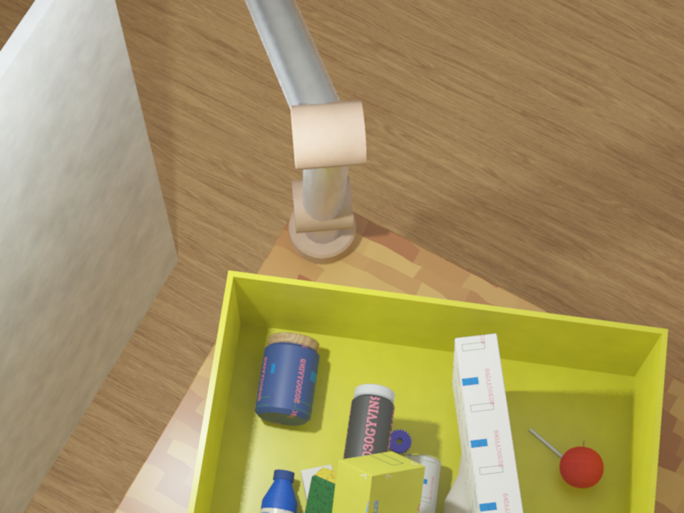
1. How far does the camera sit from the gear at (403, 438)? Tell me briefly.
The gear at (403, 438) has a depth from the camera of 2.46 meters.
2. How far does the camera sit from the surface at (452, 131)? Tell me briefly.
The surface at (452, 131) has a depth from the camera of 3.49 meters.
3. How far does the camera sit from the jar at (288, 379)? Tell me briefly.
The jar at (288, 379) has a depth from the camera of 2.41 meters.
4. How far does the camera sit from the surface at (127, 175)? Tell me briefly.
The surface at (127, 175) has a depth from the camera of 2.81 meters.
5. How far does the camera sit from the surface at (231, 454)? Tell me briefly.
The surface at (231, 454) has a depth from the camera of 2.46 meters.
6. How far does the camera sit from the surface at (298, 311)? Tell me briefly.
The surface at (298, 311) has a depth from the camera of 2.43 meters.
